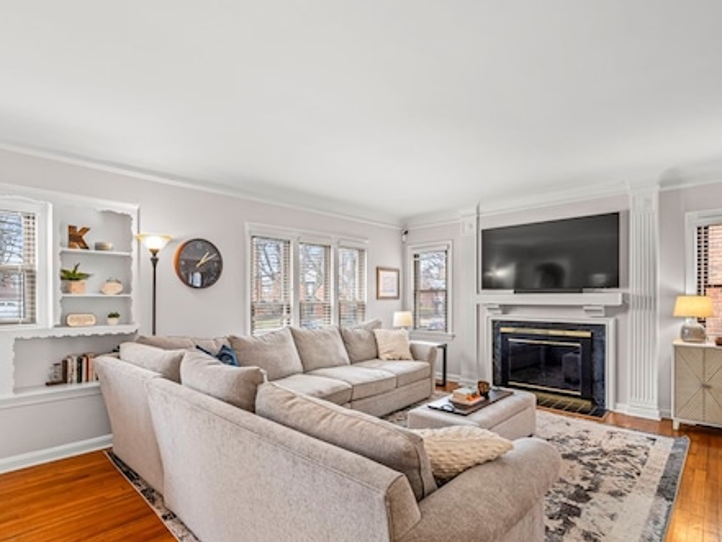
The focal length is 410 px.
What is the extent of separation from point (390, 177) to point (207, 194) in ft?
6.52

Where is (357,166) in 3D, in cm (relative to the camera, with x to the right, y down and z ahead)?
(-7, -101, 416)

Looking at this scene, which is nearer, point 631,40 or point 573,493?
point 631,40

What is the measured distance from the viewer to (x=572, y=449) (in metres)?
3.66

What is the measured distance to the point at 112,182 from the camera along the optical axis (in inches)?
140

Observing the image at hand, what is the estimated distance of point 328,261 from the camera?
575 centimetres

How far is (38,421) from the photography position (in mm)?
2884

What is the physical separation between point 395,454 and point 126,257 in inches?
132

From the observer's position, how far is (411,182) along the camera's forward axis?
4.86 m

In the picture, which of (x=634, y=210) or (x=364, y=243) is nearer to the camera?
(x=634, y=210)

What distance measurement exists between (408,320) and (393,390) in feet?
6.07

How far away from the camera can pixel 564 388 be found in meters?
5.34

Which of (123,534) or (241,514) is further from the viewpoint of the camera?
(123,534)

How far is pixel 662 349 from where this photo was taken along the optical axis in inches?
190

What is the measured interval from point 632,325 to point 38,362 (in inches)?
232

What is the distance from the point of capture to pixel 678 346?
4.42 m

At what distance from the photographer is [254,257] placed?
484cm

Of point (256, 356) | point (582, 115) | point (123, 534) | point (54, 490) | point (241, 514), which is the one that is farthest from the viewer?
point (256, 356)

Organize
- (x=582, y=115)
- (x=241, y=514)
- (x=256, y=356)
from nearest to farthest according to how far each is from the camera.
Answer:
(x=241, y=514) < (x=582, y=115) < (x=256, y=356)

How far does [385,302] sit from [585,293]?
2619mm

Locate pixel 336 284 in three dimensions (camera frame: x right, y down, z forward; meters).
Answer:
(-0.39, 0.20, 5.79)

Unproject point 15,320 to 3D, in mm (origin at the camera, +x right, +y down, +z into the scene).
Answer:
(-2760, 390, 2918)

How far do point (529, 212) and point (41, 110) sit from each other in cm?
532
